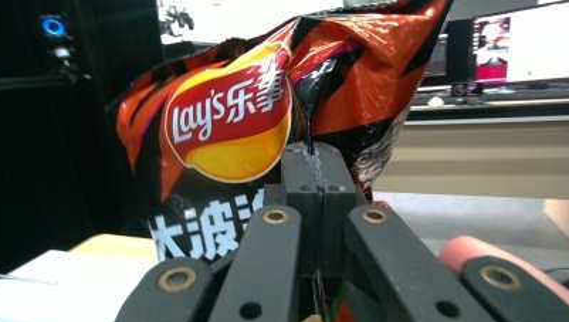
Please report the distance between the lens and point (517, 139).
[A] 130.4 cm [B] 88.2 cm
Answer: [A] 130.4 cm
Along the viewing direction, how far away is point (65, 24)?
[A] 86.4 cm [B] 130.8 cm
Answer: [B] 130.8 cm
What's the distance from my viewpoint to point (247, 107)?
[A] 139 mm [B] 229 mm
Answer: [A] 139 mm
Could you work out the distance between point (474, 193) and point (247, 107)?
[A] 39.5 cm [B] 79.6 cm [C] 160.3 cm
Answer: [C] 160.3 cm
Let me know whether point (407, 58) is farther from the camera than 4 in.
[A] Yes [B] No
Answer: [A] Yes
